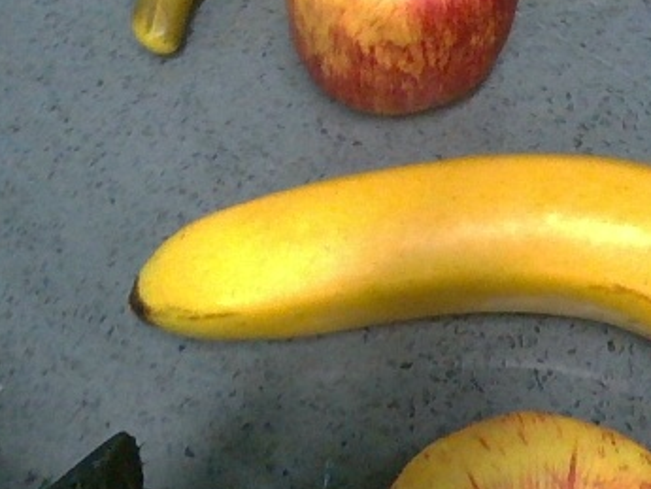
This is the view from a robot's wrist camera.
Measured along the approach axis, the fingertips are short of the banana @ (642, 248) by 75 millimetres.
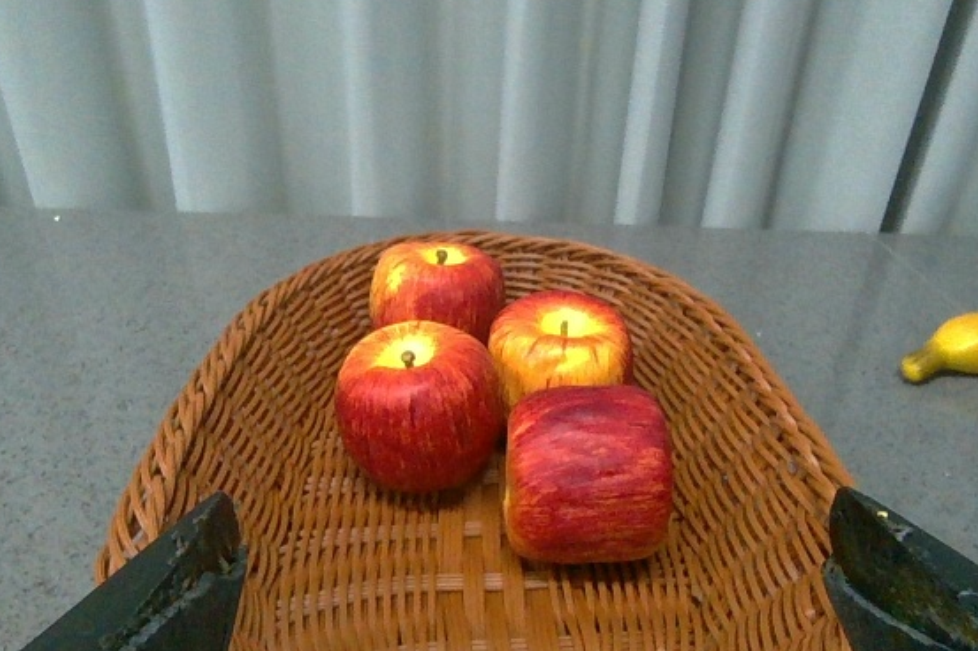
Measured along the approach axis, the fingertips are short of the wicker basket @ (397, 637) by 87 millimetres.
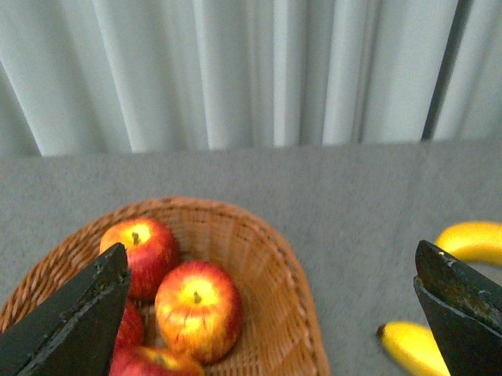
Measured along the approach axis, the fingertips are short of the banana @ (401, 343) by 85 millimetres.
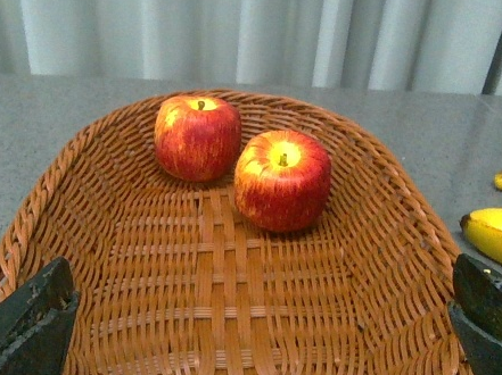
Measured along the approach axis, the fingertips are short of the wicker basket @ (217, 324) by 105 millimetres.
